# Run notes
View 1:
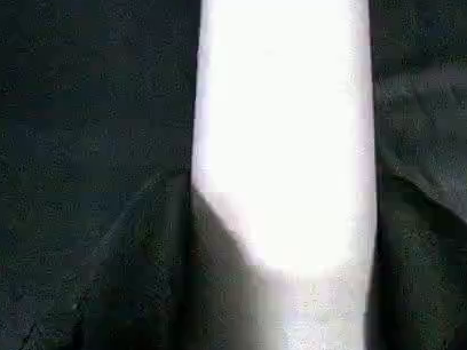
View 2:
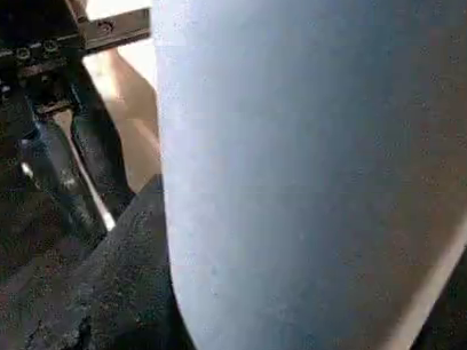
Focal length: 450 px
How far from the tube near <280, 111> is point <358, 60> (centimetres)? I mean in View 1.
2.2

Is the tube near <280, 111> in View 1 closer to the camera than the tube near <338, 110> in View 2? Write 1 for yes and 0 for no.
0

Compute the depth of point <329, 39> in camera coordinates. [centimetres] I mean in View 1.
9.4

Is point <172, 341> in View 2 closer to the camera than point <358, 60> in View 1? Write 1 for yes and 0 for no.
1

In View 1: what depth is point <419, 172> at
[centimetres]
16.6

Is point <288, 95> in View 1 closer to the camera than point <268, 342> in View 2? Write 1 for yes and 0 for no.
0

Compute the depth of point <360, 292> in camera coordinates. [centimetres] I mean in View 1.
8.1

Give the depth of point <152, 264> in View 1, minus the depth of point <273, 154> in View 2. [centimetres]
2.5

